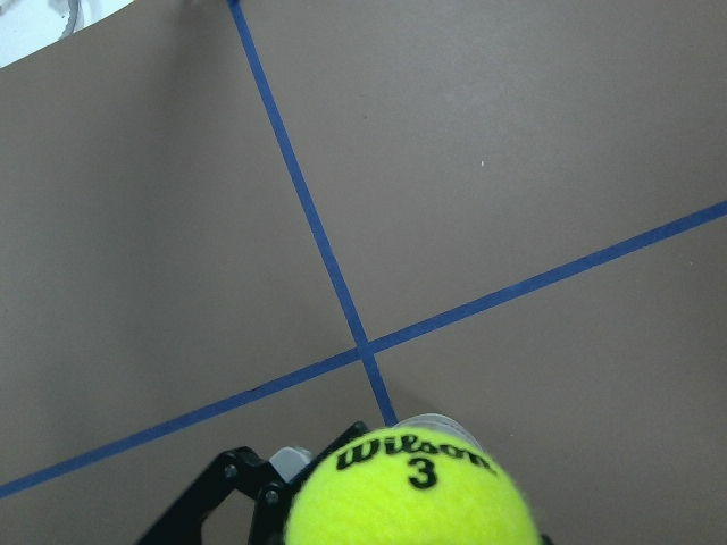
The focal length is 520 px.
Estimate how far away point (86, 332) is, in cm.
46.0
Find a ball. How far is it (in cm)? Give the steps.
Pixel: (400, 485)
Edges: (303, 485), (515, 485)
Apparent size = 515 - 303 = 212 px
Physical size: about 5.4 cm
Depth = focal length * physical size / apparent size = 520 * 5.4 / 212 = 13.2 cm
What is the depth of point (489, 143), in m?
0.432
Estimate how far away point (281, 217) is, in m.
0.450
